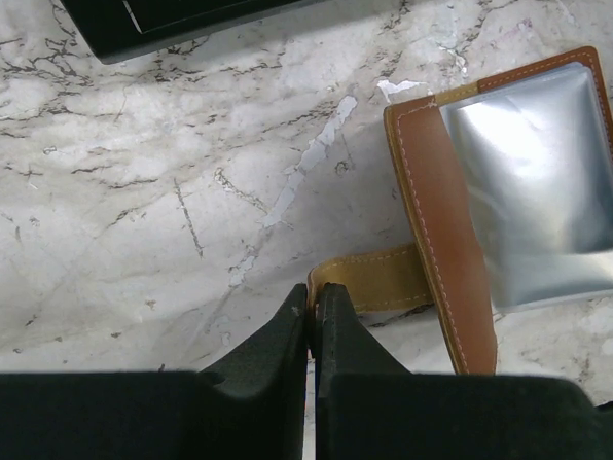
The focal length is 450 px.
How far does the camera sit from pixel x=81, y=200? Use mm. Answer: approx. 173 mm
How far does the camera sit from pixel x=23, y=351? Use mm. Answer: approx. 176 mm
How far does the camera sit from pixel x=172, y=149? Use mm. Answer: approx. 175 mm
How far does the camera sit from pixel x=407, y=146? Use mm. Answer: approx. 147 mm
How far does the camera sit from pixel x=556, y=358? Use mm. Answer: approx. 214 mm
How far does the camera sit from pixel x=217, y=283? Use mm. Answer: approx. 184 mm
